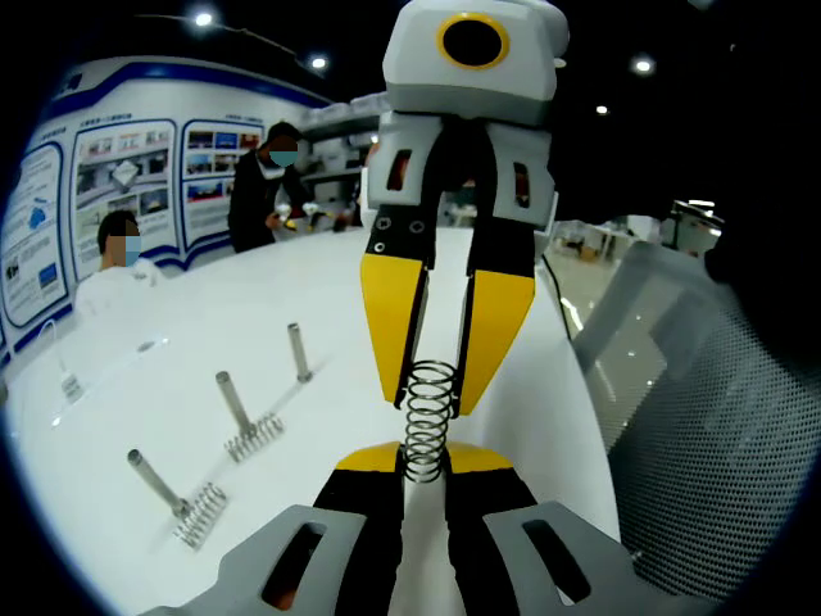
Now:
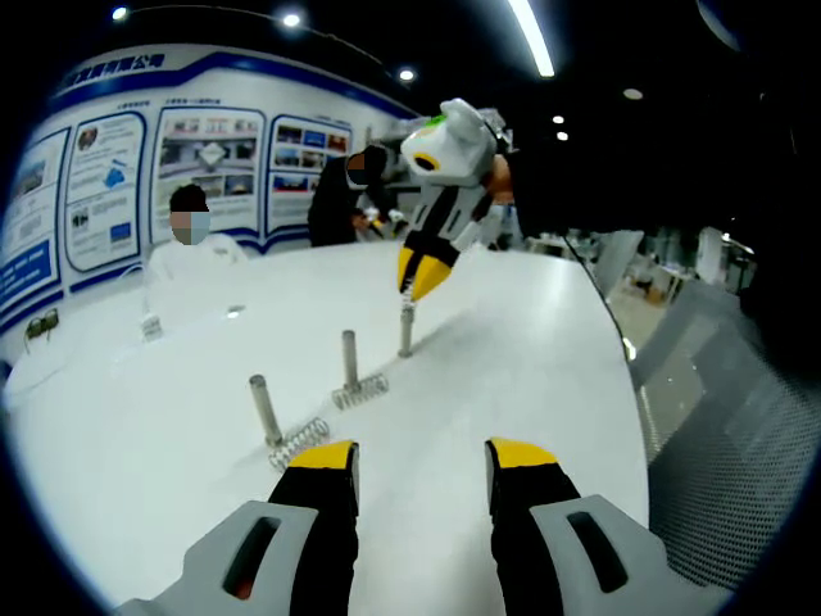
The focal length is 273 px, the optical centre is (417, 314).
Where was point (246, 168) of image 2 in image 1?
[160, 182]
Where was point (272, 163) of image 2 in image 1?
[185, 173]
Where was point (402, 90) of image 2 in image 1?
[314, 79]
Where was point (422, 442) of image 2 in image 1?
hidden
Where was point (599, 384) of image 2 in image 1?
[542, 375]
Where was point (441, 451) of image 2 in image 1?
hidden
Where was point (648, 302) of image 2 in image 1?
[581, 260]
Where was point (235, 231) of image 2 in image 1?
[155, 251]
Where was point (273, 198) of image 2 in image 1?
[189, 209]
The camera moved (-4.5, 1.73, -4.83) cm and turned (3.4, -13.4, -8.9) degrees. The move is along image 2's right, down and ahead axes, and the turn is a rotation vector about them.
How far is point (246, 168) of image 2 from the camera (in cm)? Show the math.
Match in image 1: (160, 182)
Lens distortion: too large to triangulate
Depth by eye ≈ 159.5 cm
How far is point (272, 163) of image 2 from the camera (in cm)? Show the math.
Match in image 1: (185, 173)
Lens distortion: too large to triangulate
Depth by eye ≈ 176.8 cm
